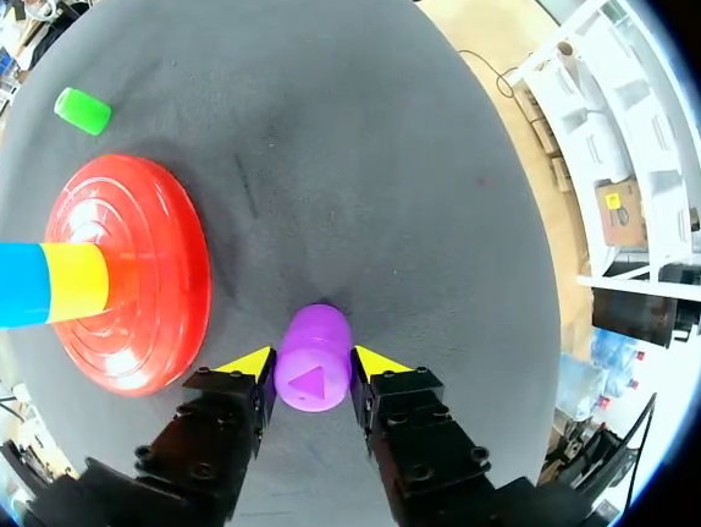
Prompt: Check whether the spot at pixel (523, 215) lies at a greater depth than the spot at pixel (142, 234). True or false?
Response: True.

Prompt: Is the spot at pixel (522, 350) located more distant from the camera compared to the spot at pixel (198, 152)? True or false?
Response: True.

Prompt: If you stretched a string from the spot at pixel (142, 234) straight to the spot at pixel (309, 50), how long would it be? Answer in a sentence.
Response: As the crow flies, the spot at pixel (142, 234) to the spot at pixel (309, 50) is 16cm.

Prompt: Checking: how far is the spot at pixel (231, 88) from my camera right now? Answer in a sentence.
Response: By my estimate, the spot at pixel (231, 88) is 13cm from the camera.

